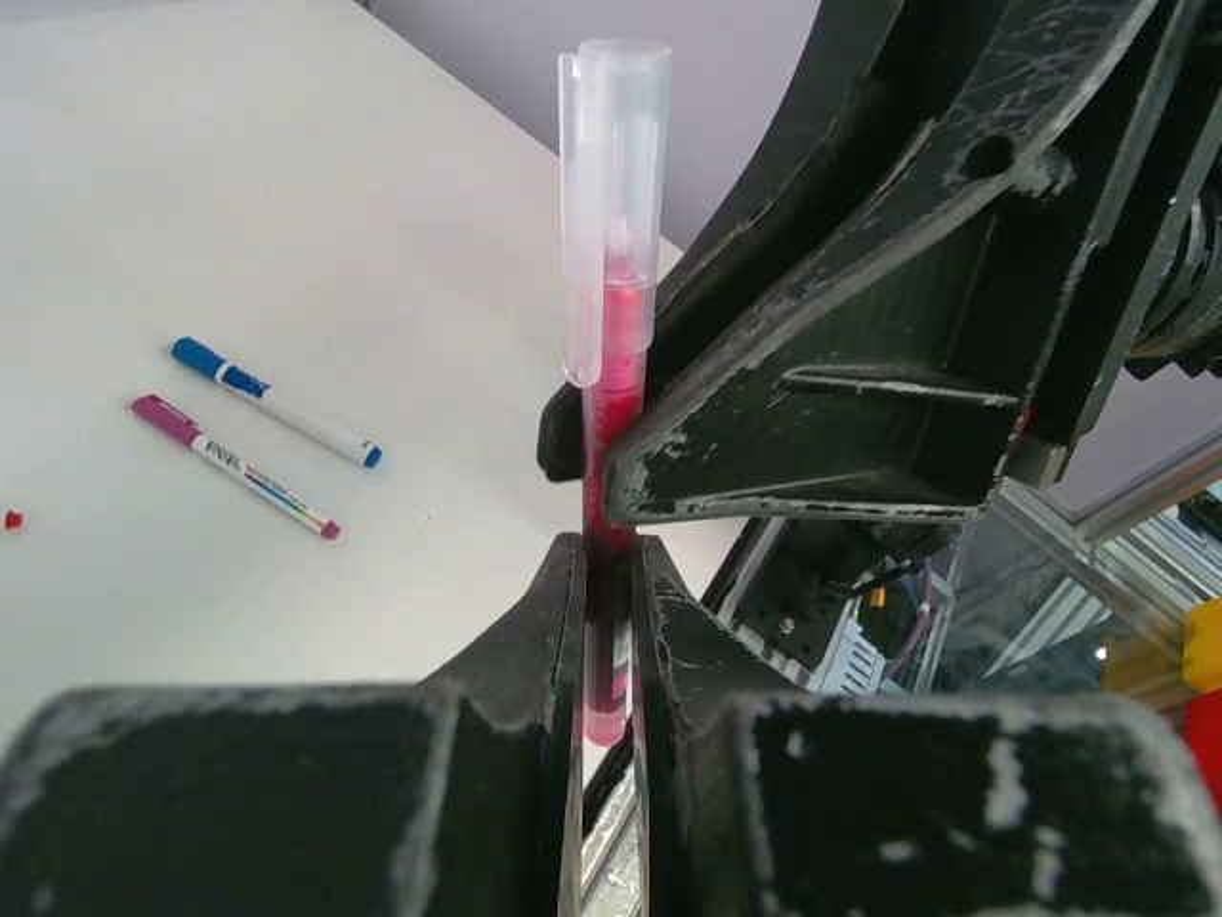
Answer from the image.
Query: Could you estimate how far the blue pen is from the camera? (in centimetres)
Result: 46.2
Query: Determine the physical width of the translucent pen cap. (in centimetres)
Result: 1.3
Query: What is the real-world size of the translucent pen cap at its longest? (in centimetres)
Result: 3.9
